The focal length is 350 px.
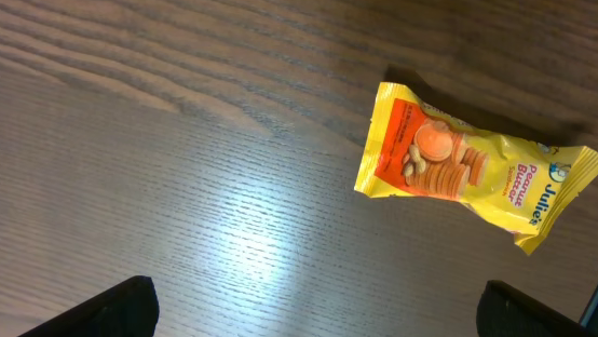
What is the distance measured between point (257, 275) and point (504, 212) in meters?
0.162

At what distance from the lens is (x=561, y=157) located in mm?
181

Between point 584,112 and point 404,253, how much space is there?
0.440 ft

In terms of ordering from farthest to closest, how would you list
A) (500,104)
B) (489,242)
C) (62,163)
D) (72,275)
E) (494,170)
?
(72,275) > (62,163) > (489,242) > (500,104) > (494,170)

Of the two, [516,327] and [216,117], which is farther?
[216,117]

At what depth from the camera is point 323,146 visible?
0.218 metres

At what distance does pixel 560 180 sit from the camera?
177mm

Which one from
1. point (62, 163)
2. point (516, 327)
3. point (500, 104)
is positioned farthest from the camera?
point (62, 163)

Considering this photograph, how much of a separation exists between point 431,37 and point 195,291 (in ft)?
0.752

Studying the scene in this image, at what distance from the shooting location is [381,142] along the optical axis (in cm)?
19.5

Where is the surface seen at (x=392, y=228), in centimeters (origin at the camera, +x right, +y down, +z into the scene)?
(6.1, 3.9, 22.5)

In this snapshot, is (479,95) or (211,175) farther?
(211,175)

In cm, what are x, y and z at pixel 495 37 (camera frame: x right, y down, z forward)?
(10.9, -7.3, 19.0)

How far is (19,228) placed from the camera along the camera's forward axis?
261mm

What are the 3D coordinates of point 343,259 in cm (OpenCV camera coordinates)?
(3.0, 6.2, 23.5)

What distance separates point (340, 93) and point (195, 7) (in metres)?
0.098

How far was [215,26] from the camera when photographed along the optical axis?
0.208m

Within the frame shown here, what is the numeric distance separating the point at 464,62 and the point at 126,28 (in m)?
0.200

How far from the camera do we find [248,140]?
0.223 m

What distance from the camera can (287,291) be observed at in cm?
24.7

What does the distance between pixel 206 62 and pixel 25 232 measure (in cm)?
18.8

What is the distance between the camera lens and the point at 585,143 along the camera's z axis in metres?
0.197
